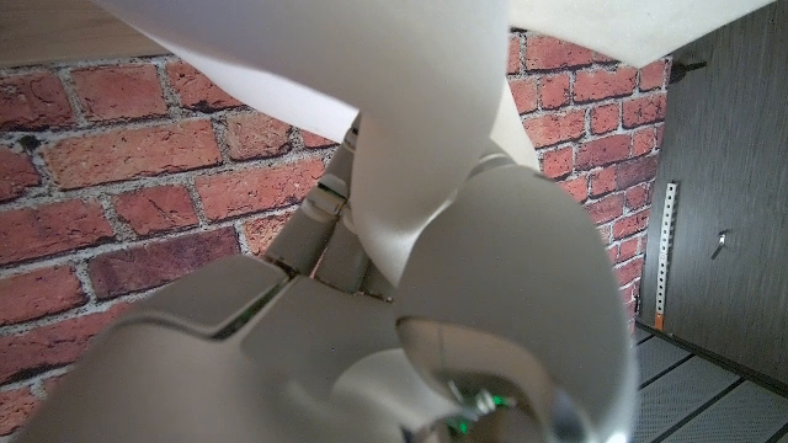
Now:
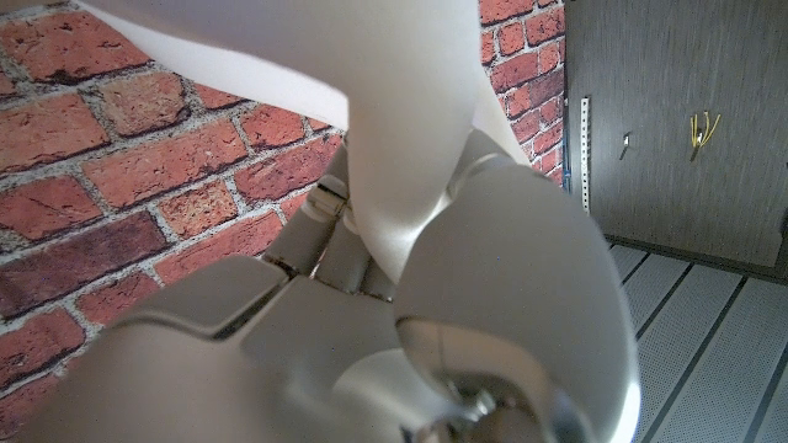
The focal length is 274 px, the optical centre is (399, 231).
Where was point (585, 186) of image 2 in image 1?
[661, 278]
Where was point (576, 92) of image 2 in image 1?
[663, 176]
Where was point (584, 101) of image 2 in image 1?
[670, 186]
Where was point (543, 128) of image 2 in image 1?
[626, 213]
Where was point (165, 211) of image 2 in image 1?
[248, 230]
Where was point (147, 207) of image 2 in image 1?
[234, 223]
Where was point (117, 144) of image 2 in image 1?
[226, 166]
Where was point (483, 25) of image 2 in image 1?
[576, 102]
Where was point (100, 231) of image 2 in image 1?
[191, 238]
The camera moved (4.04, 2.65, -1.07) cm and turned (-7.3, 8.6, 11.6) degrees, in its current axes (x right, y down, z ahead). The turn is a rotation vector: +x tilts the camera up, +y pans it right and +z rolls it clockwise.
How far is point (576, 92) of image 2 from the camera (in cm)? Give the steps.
In image 1: (663, 176)
Lens distortion: small, but non-square pixels can throw off triangulation
Depth by eye ≈ 169.0 cm
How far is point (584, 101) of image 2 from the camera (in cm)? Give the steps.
In image 1: (670, 186)
Lens distortion: small, but non-square pixels can throw off triangulation
Depth by eye ≈ 167.7 cm
